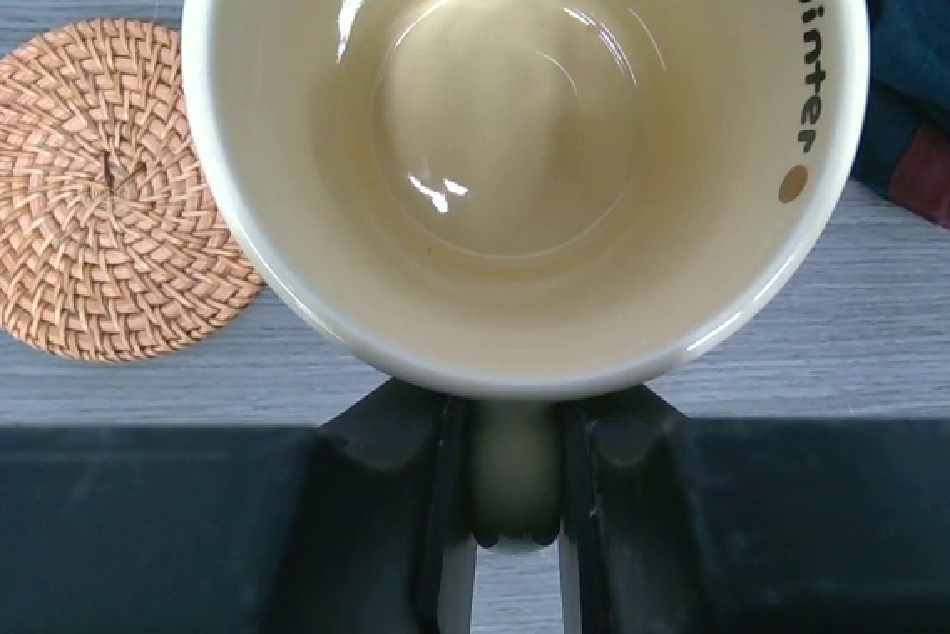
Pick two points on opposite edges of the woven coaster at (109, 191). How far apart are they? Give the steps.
True size ≈ 9.9 cm
Edge pixels: (131, 22), (131, 360)
Size in pixels = 360 - 22 = 338 px
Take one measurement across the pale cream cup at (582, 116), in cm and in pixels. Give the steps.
True size ≈ 7.9 cm
Edge pixels: (189, 116), (862, 116)
Size in pixels = 862 - 189 = 673 px
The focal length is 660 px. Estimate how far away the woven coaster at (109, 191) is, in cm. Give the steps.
Distance from the camera = focal length × true size / size in pixels = 660 × 9.9 / 338 = 19.3 cm
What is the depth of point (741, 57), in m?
0.099
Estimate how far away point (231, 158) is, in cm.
7.7
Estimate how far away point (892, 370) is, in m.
0.215
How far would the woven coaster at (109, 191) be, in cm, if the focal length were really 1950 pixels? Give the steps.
Distance from the camera = focal length × true size / size in pixels = 1950 × 9.9 / 338 = 57.1 cm
